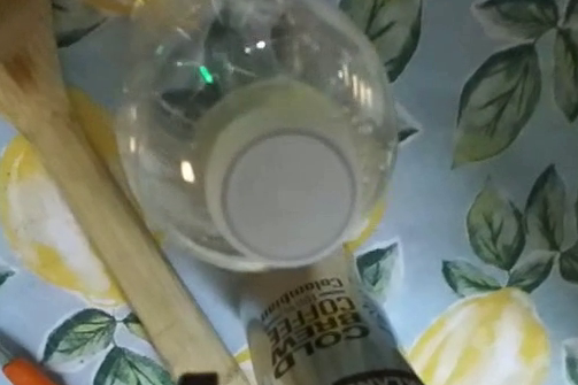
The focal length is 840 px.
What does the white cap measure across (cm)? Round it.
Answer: 3
